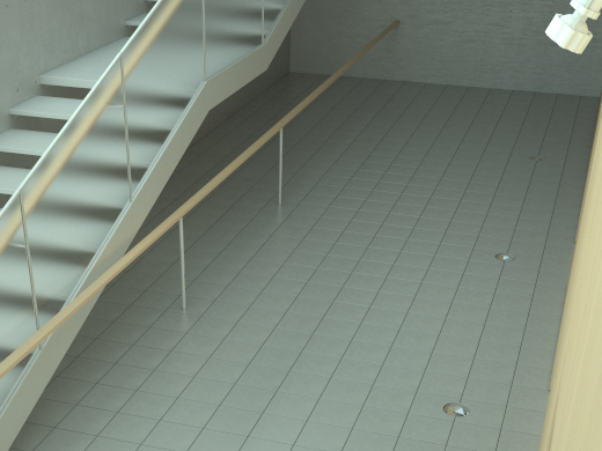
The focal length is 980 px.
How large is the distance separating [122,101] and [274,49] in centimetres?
345

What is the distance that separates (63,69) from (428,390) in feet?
14.7

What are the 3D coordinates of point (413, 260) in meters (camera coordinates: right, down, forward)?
(1.05, 0.35, 9.41)

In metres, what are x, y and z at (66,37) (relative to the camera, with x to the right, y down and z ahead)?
(-2.13, -1.65, 9.43)

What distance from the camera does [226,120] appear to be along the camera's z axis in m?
13.7

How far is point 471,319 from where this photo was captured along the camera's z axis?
325 inches

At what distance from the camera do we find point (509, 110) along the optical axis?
1446cm

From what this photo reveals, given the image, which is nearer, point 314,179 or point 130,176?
point 130,176

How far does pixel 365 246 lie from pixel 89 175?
364cm

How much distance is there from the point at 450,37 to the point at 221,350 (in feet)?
30.0

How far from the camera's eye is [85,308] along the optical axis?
22.2 ft

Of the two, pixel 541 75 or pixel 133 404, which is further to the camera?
pixel 541 75

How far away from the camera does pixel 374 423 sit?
670 cm

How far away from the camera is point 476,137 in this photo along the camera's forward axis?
43.4ft

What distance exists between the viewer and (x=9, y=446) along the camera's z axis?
591 centimetres

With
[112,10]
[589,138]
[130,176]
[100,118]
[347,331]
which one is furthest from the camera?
[589,138]

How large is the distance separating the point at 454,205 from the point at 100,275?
4.97 m

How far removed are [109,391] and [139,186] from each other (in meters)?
1.55

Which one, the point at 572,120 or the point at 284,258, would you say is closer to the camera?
the point at 284,258

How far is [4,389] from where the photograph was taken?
5.84 meters

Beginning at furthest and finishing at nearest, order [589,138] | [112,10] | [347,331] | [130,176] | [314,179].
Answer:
[589,138] > [314,179] > [112,10] > [347,331] > [130,176]

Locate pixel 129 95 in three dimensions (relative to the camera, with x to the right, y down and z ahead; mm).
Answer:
(-1207, -877, 7210)

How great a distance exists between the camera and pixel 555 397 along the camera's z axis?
379cm
